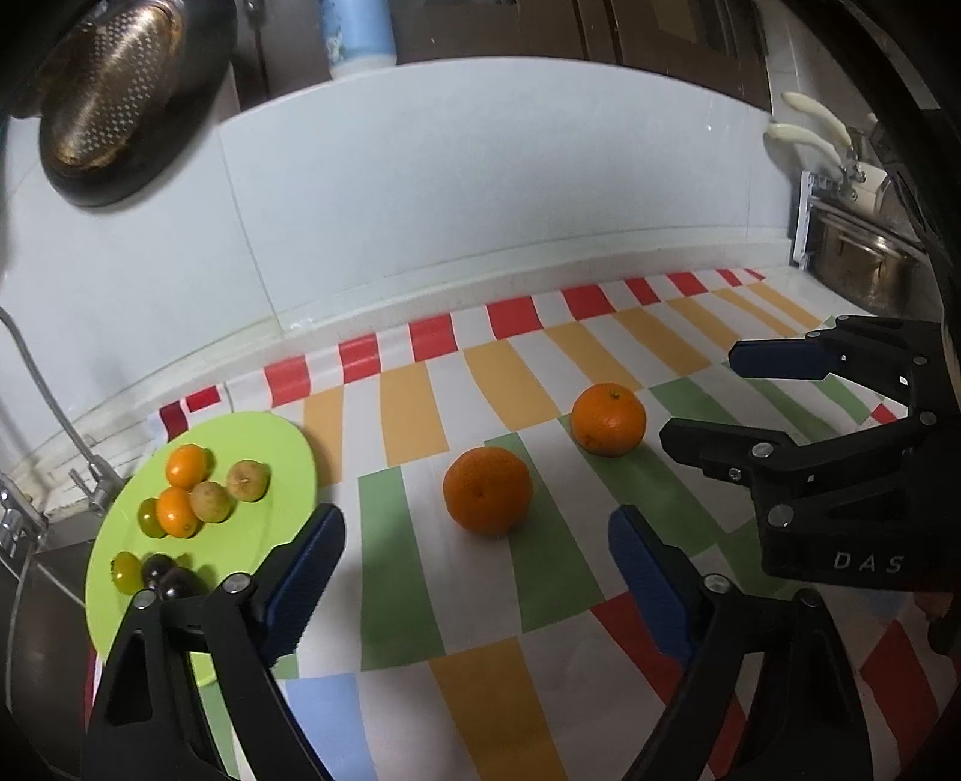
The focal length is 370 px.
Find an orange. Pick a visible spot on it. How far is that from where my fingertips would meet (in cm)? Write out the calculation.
Where the fingertips would meet: at (475, 504), depth ≈ 13.1 cm
Orange: at (488, 489), depth ≈ 15.1 cm
Forward = object depth − fingertip depth = 15.1 − 13.1 = 2.0 cm
Right of the fingertips ≈ 0.5 cm
Down from the fingertips ≈ -0.1 cm
Distance = √(forward² + right² + down²) = √(2.0² + 0.5² + (-0.1)²) = 2.1 cm
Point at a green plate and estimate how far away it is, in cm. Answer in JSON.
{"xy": [238, 543], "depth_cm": 17.1}
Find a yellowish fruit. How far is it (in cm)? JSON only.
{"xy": [248, 478], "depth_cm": 18.4}
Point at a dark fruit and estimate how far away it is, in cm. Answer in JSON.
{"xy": [188, 581], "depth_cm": 13.1}
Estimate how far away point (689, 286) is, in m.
0.338
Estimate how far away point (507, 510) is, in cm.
15.2
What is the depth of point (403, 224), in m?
0.276
